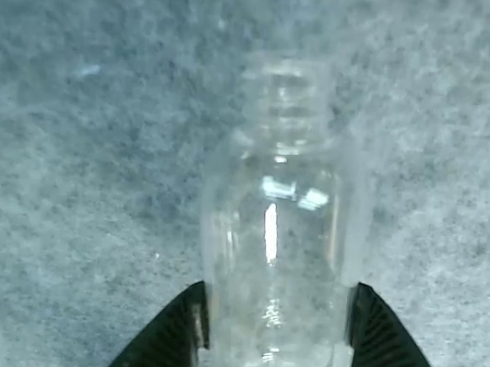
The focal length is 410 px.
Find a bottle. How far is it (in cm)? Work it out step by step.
Pixel: (277, 191)
Edges: (203, 251), (347, 245)
Size in pixels = √((347 − 203)² + (251 − 245)²) = 144 px
True size ≈ 4.4 cm
Distance = focal length × true size / size in pixels = 410 × 4.4 / 144 = 12.5 cm
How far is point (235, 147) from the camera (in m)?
0.111
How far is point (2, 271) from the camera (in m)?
0.146
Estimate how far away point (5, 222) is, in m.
0.135
